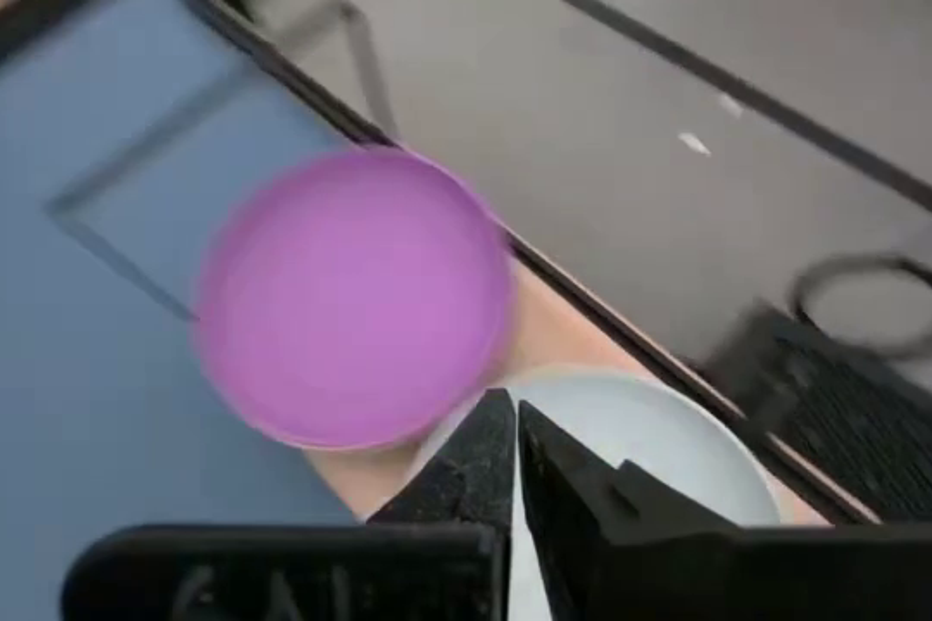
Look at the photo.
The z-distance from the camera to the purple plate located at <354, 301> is 36.5 cm.
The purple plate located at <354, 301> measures 18.9 cm across.
